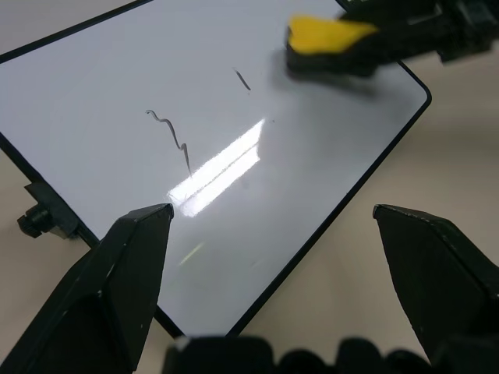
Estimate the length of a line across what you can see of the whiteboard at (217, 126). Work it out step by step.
Actual size: about 18.9 cm
Edge pixels: (107, 20), (319, 225)
Apparent size = sqrt((319 - 107)^2 + (225 - 20)^2) = 295 px
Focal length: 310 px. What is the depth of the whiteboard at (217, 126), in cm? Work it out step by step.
Distance from the camera = focal length * actual size / apparent size = 310 * 18.9 / 295 = 19.9 cm
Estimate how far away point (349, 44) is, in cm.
20.2
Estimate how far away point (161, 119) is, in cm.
18.6
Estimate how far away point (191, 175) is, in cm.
18.0
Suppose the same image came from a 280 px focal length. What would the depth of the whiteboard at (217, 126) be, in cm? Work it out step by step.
Distance from the camera = focal length * actual size / apparent size = 280 * 18.9 / 295 = 17.9 cm
